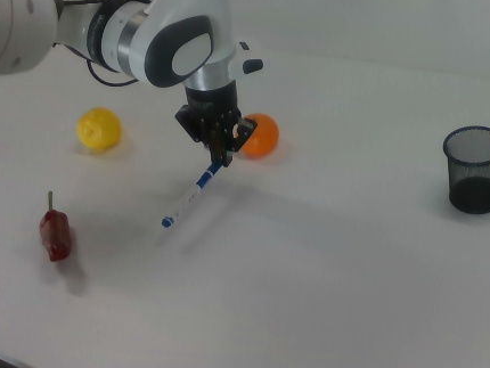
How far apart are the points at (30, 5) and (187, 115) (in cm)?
45.1
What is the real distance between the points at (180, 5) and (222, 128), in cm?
25.1
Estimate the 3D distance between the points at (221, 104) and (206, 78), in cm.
6.0
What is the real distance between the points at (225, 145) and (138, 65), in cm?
26.7
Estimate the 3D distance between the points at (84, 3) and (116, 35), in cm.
6.4
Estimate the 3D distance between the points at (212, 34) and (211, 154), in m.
0.258
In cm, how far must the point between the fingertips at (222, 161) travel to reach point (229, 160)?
2.4
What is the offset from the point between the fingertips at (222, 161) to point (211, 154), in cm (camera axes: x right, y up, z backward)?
-1.5, 1.3, 1.9
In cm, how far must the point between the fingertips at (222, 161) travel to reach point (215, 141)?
3.9
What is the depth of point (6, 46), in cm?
64.8
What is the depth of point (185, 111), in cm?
108.4
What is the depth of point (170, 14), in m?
0.867
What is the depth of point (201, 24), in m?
0.892
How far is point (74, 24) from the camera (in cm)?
87.0
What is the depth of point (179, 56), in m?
0.869
